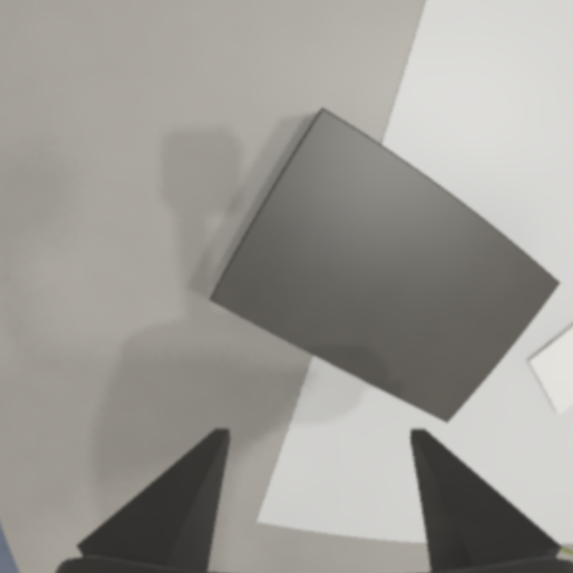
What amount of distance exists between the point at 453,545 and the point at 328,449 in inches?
6.11

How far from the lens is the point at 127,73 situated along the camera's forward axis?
167mm

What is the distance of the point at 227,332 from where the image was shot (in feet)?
0.687

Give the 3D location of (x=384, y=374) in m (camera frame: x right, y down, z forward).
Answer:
(0.042, 0.038, 0.179)

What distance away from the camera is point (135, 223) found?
19.1 cm

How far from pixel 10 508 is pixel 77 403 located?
0.165 m

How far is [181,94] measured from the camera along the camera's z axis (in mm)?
170

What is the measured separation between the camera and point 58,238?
194 millimetres

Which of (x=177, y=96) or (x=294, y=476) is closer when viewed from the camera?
(x=177, y=96)

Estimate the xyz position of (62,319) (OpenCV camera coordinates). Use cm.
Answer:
(-12.2, 1.6, 21.0)

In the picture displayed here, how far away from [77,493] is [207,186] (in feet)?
0.777

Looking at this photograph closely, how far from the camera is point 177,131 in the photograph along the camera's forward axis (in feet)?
0.578

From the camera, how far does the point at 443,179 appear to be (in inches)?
7.04

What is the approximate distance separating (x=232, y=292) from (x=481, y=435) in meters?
0.175

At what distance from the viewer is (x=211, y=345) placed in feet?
0.696

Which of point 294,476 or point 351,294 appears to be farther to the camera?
point 294,476
